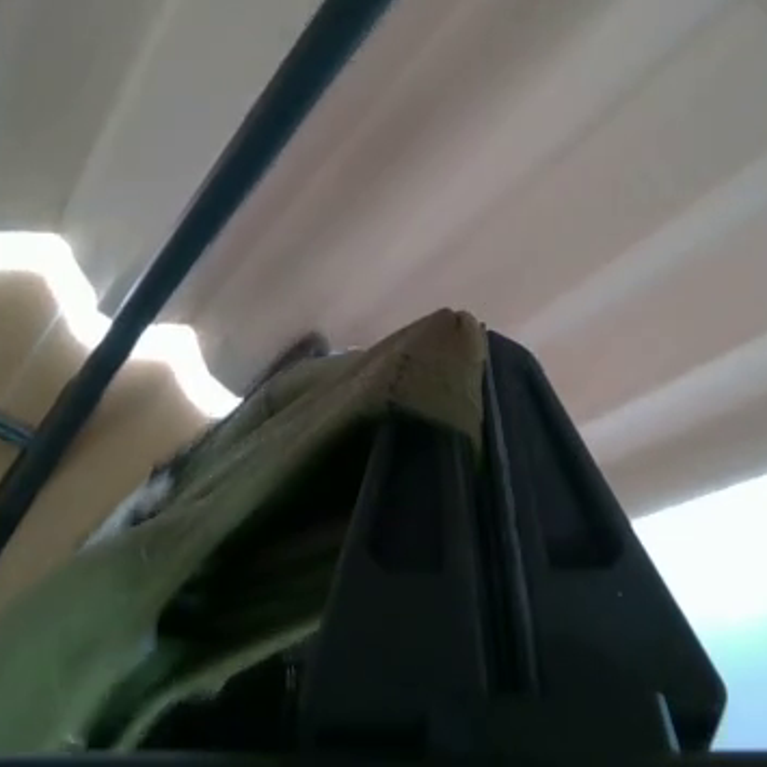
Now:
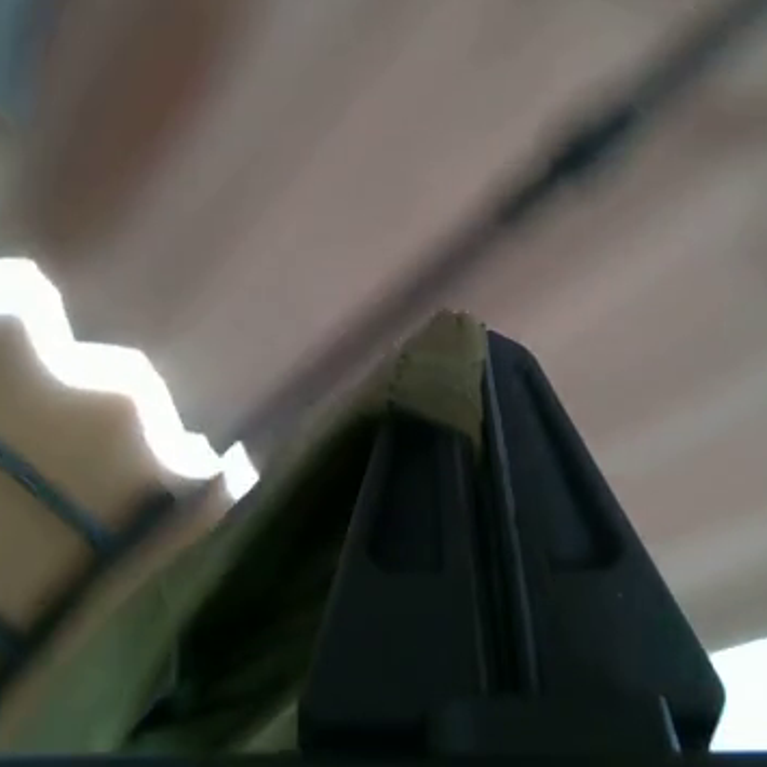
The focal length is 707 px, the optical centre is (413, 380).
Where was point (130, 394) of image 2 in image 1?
[39, 272]
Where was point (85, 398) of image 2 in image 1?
out of view
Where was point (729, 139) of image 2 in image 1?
out of view
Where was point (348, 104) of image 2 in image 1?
out of view
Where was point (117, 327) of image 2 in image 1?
[5, 198]
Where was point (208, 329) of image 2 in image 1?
[111, 187]
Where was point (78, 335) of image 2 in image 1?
out of view
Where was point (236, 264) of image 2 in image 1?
[122, 101]
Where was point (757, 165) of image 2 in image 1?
out of view
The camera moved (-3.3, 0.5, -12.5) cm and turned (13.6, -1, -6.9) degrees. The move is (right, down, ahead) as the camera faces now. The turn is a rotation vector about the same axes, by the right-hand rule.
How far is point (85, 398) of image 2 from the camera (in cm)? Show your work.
In image 1: out of view, so can't triangulate
Depth ≈ 94.1 cm
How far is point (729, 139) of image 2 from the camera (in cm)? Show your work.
In image 1: out of view, so can't triangulate
Depth ≈ 69.1 cm
